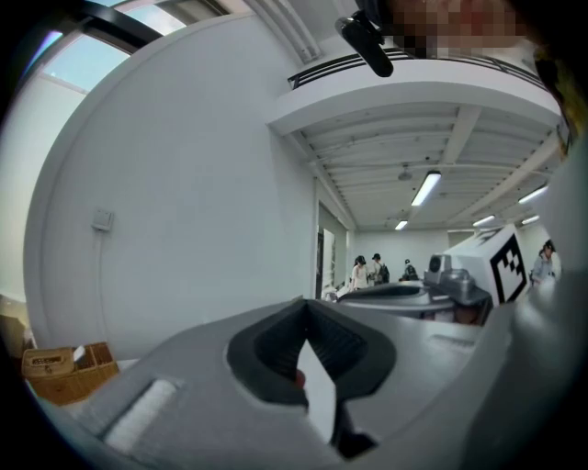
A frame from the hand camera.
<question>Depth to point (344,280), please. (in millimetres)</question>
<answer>4916 mm.</answer>
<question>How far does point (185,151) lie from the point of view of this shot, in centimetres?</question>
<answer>57.1 cm.</answer>
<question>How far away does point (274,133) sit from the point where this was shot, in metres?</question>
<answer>1.261 m.</answer>
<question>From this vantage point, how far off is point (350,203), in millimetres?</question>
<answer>3552 mm.</answer>
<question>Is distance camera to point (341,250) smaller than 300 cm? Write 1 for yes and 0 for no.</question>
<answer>0</answer>
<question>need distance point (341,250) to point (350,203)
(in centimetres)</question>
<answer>162.5 cm.</answer>
